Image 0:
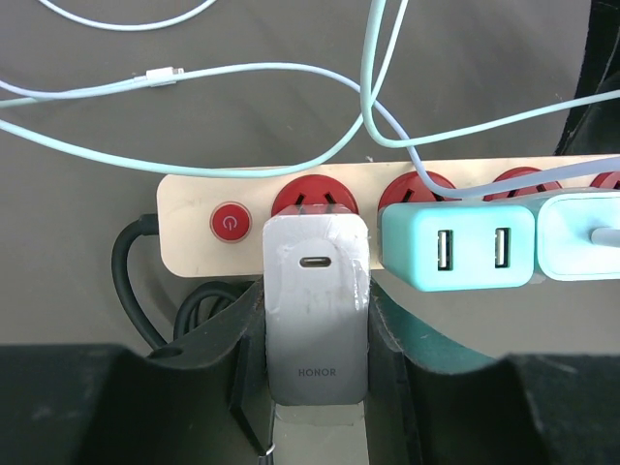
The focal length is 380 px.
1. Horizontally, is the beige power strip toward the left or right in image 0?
left
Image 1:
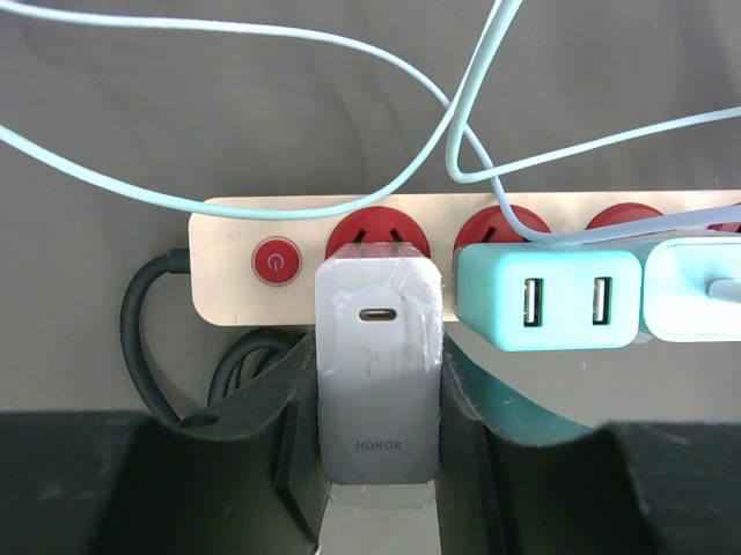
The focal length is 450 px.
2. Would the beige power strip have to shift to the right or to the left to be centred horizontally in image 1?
right
